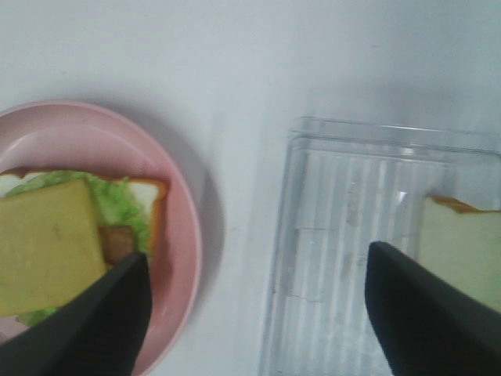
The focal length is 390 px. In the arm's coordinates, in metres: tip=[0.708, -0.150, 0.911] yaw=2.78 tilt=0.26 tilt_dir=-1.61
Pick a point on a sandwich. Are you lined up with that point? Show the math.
Sandwich: at (70, 222)
Where the gripper would land: (265, 189)
Error right in the image ≈ -0.129 m
Error up in the image ≈ -0.019 m
Image right, in the arm's axes = (cos(yaw), sin(yaw)) = (cos(2.78), sin(2.78)) = (-0.935, 0.354)
Image up, in the arm's axes = (-sin(yaw), cos(yaw)) = (-0.354, -0.935)
Move = error right × image right + error up × image up = -0.129 × (-0.935, 0.354) + (-0.019) × (-0.354, -0.935) = (0.127, -0.028) m
New position = tip + move = (0.708, -0.150) + (0.127, -0.028) = (0.835, -0.178) m
Distance to move = √(0.127² + (-0.028)²) = 0.130 m
Lined up (within 0.02 m)? 0.130 ≥ 0.02, so no
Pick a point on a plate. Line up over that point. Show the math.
Plate: at (49, 133)
Where the gripper would land: (265, 189)
Error right in the image ≈ -0.159 m
Error up in the image ≈ 0.041 m
Image right, in the arm's axes = (cos(yaw), sin(yaw)) = (cos(2.78), sin(2.78)) = (-0.935, 0.354)
Image up, in the arm's axes = (-sin(yaw), cos(yaw)) = (-0.354, -0.935)
Move = error right × image right + error up × image up = -0.159 × (-0.935, 0.354) + 0.041 × (-0.354, -0.935) = (0.134, -0.095) m
New position = tip + move = (0.708, -0.150) + (0.134, -0.095) = (0.842, -0.245) m
Distance to move = √(0.134² + (-0.095)²) = 0.164 m
Lined up before moving (within 0.02 m)? 0.164 ≥ 0.02, so no
